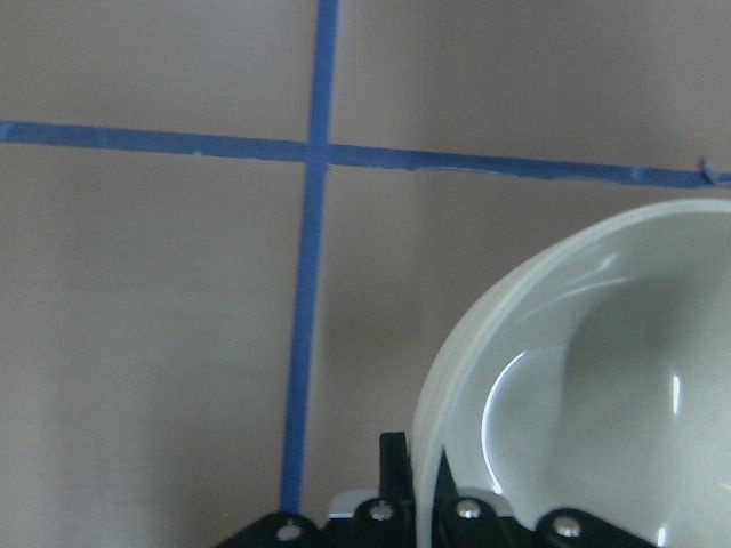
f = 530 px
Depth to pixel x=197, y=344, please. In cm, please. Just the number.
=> 25
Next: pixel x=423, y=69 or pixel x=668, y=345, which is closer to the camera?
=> pixel x=668, y=345
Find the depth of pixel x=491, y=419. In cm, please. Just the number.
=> 19
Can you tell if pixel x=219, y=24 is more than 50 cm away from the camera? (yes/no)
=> No
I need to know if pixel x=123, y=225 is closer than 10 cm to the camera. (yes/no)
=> No
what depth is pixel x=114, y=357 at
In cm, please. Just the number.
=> 25
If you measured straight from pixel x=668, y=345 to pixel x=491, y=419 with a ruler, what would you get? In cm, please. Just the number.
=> 7
